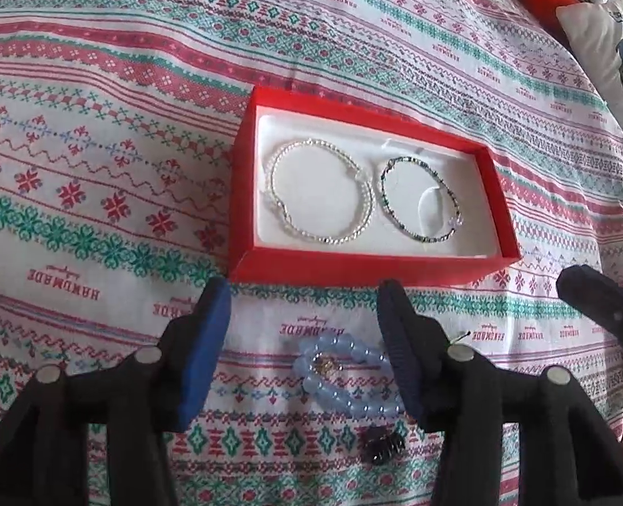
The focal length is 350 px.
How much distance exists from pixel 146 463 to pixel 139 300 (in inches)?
4.99

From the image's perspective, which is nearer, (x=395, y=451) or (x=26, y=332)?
(x=26, y=332)

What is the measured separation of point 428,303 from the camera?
22.4 cm

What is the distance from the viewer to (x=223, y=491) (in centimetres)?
14.2

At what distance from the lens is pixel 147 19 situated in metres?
0.19

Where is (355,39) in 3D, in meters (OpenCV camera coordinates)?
(0.041, -0.188, 0.270)

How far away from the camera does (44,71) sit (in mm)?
153

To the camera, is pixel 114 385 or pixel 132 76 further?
pixel 132 76

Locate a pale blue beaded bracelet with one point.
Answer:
(346,374)

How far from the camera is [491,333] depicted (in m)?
0.24

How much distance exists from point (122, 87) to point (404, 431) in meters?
0.28

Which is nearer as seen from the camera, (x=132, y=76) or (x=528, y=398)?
(x=528, y=398)

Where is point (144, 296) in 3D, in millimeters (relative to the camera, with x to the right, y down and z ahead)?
(-84, 25, 166)

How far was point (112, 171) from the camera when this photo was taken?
0.16 metres

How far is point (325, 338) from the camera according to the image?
0.20m

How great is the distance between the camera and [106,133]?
163 millimetres

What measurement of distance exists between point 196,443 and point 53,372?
103 millimetres

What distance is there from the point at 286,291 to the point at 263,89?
110mm
